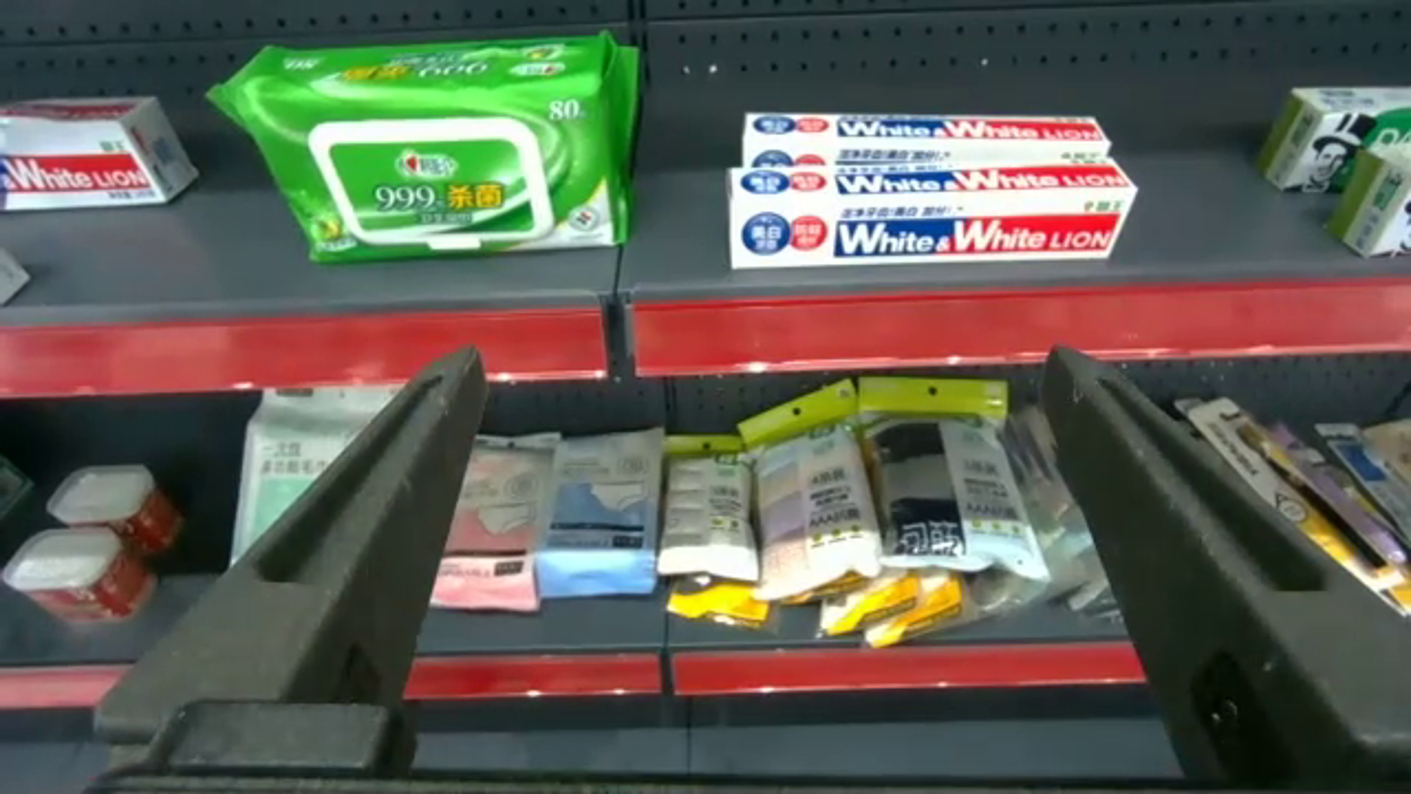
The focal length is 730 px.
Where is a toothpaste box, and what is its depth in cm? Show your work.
Location: (865, 212)
Edges: (730, 218), (1127, 211)
Size in the image = sqrt((1127 - 730)^2 + (218 - 211)^2) = 397 px
Real size: about 22.4 cm
Depth = focal length * real size / size in the image = 730 * 22.4 / 397 = 41.2 cm
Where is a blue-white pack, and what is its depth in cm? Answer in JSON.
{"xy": [596, 561], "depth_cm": 74.7}
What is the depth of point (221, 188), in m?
0.503
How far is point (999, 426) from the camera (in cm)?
84.6
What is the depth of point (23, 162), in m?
0.465
